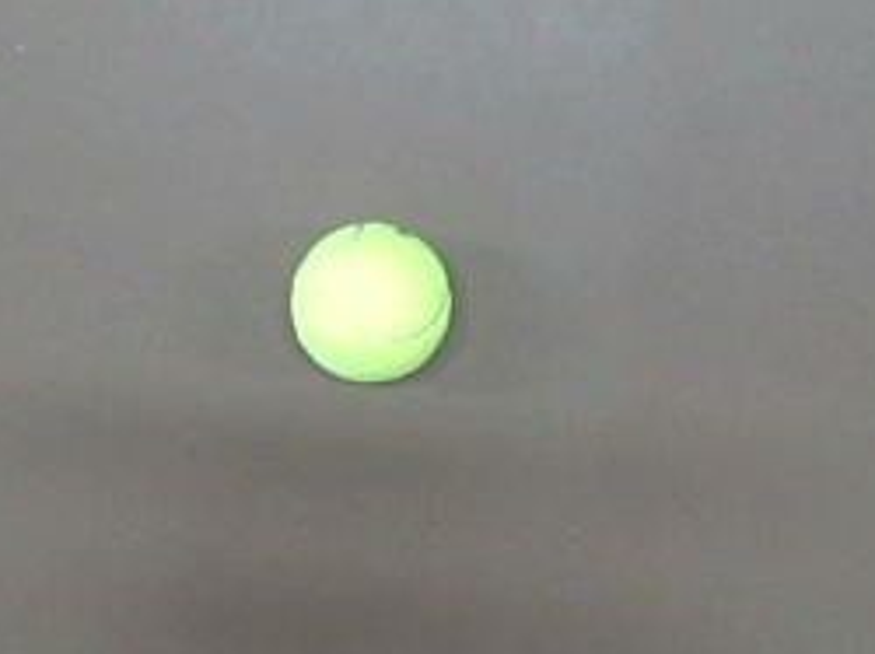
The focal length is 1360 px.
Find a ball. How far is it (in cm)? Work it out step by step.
Location: (372, 306)
Endpoints: (288, 302), (453, 302)
Apparent size = 453 − 288 = 165 px
Real size ≈ 6.7 cm
Distance from the camera = focal length × real size ÷ apparent size = 1360 × 6.7 ÷ 165 = 55.2 cm
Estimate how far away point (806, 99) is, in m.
0.575
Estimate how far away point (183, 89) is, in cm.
58.7
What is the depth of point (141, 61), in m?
0.585
